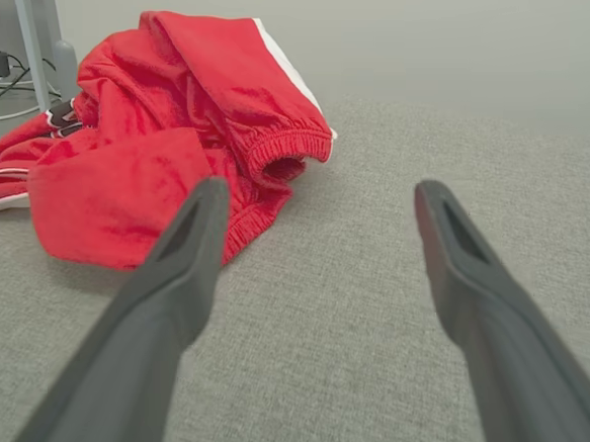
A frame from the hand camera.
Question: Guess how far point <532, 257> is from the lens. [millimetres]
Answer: 276 mm

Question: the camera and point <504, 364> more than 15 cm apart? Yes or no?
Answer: no

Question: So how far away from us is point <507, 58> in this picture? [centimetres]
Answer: 68.0 cm

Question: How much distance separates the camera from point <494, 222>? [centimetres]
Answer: 30.1 cm

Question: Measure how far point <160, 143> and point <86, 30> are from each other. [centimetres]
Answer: 79.2 cm

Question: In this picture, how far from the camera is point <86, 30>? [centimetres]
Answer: 91.9 cm

